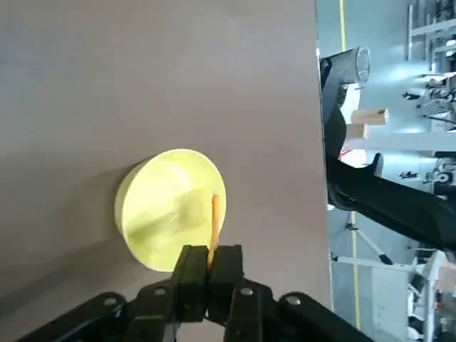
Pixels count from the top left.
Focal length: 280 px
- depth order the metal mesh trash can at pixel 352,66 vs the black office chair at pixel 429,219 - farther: the metal mesh trash can
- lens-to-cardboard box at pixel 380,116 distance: 74.3 inches
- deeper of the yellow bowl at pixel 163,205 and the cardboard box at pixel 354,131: the cardboard box
